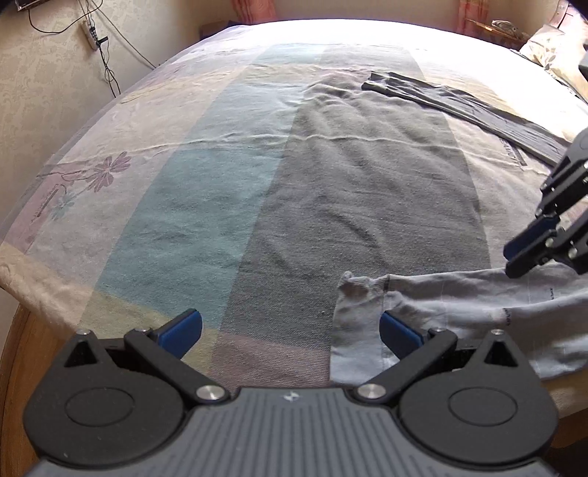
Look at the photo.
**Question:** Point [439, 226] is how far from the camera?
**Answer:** That's 24.1 cm.

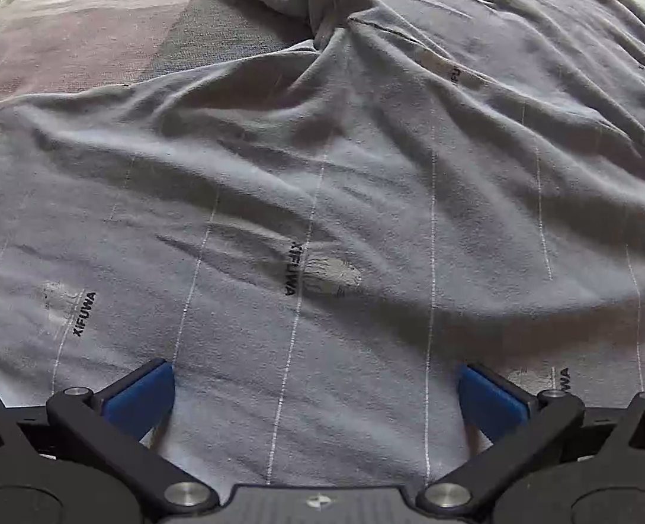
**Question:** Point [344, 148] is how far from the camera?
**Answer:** That's 17.8 cm.

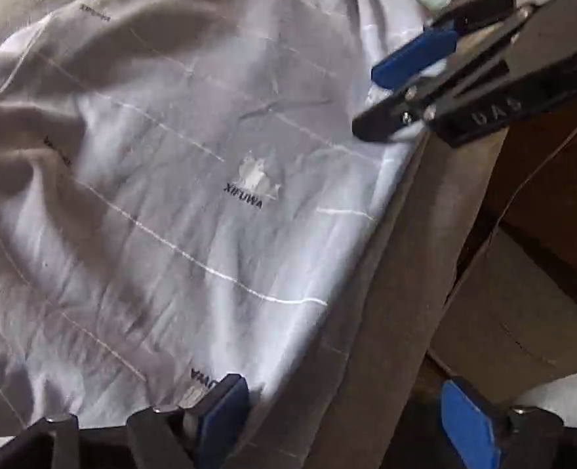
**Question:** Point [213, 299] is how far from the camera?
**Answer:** That's 19.0 cm.

